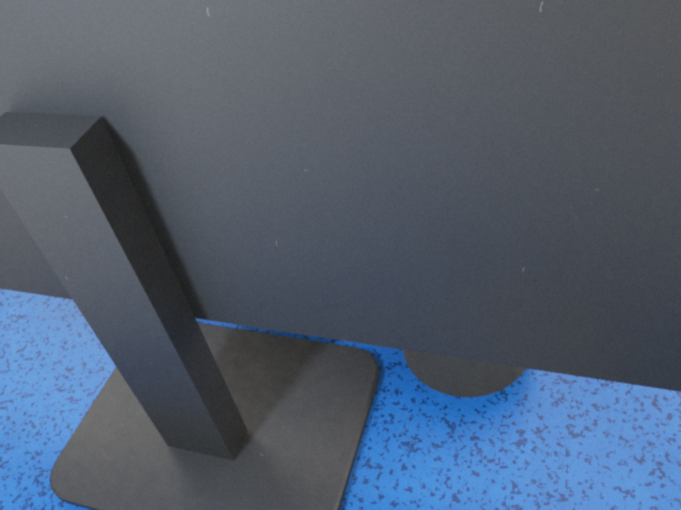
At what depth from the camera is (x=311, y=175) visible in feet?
0.923

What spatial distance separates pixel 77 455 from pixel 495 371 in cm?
31.5

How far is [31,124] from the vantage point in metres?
0.296

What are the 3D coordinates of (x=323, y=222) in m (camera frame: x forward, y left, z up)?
(0.300, 0.008, 0.015)

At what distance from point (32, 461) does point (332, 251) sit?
1.109 ft

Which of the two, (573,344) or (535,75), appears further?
(573,344)

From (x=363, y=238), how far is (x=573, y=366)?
0.406ft

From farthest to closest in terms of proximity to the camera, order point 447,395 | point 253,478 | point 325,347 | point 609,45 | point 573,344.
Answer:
point 325,347, point 447,395, point 253,478, point 573,344, point 609,45

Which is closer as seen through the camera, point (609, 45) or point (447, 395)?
point (609, 45)

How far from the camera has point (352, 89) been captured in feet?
0.801

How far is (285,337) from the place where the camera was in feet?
1.758

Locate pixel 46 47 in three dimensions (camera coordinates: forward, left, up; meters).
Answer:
(0.274, 0.125, 0.088)

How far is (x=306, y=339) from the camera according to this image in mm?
532

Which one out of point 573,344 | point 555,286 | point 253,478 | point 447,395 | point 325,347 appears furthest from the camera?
point 325,347

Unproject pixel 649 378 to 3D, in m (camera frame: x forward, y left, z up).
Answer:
(0.310, -0.148, -0.059)

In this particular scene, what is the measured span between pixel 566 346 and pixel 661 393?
0.653 ft

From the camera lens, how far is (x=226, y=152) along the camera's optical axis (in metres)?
0.287

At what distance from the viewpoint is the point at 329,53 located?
0.775 ft

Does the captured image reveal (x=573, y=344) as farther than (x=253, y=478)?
No

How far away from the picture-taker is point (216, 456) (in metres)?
0.465

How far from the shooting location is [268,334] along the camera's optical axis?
54.1cm

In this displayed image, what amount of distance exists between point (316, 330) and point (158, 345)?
0.304 feet

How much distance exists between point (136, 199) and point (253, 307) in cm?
8.9
